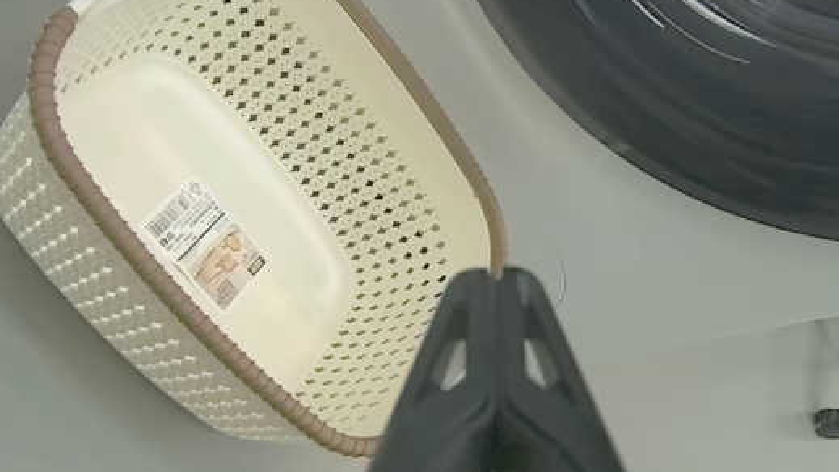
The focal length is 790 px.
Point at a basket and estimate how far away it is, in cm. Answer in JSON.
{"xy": [251, 209], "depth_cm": 57.8}
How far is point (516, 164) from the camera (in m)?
0.581
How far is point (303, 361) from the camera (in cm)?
56.3
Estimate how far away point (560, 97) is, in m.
0.483
